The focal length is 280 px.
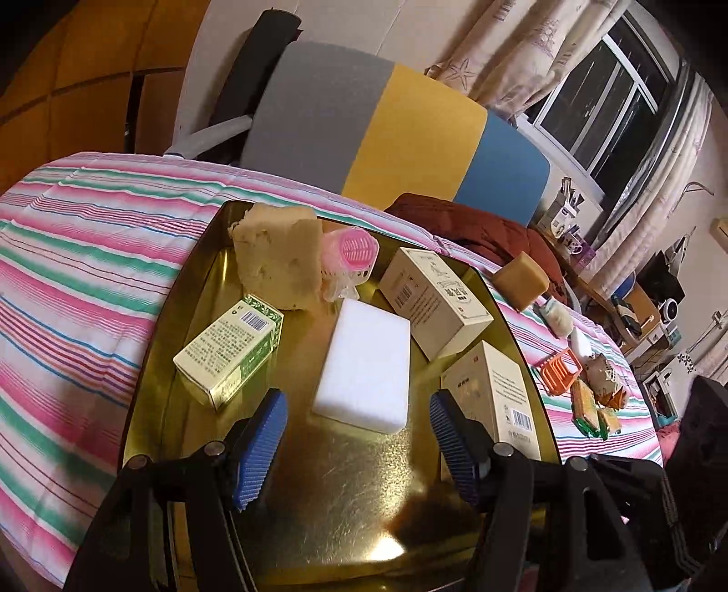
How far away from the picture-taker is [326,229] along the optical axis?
0.246 m

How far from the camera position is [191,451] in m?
0.126

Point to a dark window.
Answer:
[605, 82]

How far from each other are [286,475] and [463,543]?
0.439 ft

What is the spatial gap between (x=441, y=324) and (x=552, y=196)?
1516 millimetres

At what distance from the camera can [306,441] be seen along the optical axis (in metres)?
0.159

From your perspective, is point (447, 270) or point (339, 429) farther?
point (447, 270)

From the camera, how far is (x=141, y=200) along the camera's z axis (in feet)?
0.827

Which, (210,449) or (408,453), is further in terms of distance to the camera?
(408,453)

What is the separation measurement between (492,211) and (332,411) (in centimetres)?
105.7

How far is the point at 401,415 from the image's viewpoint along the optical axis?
0.547 feet

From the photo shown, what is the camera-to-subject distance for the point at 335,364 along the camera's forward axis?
17.5cm

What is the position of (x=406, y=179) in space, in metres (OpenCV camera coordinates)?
(0.167, -0.475, 0.866)

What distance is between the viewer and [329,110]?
0.720 m

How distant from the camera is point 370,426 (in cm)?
16.8

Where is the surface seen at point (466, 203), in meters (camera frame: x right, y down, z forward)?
(0.406, -0.427, 0.921)

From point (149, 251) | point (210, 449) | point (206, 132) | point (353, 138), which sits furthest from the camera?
point (353, 138)

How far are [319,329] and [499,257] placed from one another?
0.454m
